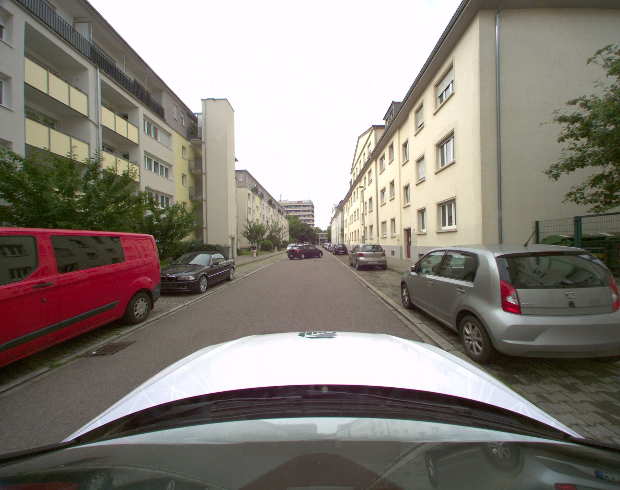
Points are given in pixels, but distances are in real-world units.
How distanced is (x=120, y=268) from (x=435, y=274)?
5.80 m

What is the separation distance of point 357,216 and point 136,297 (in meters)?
32.1

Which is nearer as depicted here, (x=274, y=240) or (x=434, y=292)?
(x=434, y=292)

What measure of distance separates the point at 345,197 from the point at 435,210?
3320 cm

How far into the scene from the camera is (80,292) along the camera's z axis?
367 cm

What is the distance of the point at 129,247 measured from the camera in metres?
4.79

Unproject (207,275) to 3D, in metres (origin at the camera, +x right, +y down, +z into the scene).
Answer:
(-3.88, 1.16, 8.42)

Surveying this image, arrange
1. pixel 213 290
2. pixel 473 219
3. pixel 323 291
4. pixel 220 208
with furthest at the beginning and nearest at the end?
1. pixel 220 208
2. pixel 473 219
3. pixel 213 290
4. pixel 323 291

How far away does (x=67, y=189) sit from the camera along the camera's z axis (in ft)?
28.1

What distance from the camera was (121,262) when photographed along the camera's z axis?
4516mm

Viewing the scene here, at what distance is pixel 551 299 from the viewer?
8.43 feet

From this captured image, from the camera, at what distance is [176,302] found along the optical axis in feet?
22.4

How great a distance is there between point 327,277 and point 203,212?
60.4 feet

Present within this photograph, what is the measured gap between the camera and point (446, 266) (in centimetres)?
389

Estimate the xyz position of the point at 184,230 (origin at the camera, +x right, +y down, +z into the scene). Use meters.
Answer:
(-8.16, -0.82, 14.59)

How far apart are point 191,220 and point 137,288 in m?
11.6

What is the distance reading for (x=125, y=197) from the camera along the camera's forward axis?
10.1m

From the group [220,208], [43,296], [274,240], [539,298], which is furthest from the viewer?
[274,240]

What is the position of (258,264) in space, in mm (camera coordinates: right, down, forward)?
(-4469, 1639, 18635)

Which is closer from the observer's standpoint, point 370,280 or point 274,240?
point 370,280

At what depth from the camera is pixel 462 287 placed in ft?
10.4

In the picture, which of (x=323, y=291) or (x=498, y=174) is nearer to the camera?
(x=323, y=291)

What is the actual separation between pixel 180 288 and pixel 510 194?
12.3m
